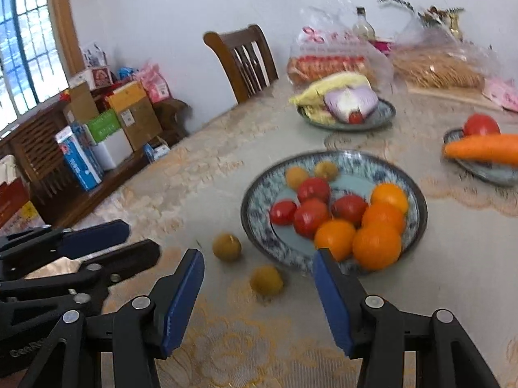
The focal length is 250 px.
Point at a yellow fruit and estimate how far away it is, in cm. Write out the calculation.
Location: (226, 247)
Endpoints: (215, 239), (239, 257)
Size in the image = √((239 - 215)² + (257 - 239)²) = 30 px
Actual size ≈ 2.5 cm
Distance from the camera = focal length · actual size / size in the image = 250 · 2.5 / 30 = 20.8 cm
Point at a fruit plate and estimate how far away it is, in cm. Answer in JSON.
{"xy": [361, 170], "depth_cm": 26.7}
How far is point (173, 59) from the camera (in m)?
1.46
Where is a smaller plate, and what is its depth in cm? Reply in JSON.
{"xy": [384, 113], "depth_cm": 38.1}
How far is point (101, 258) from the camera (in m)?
0.12
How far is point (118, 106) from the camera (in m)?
1.40
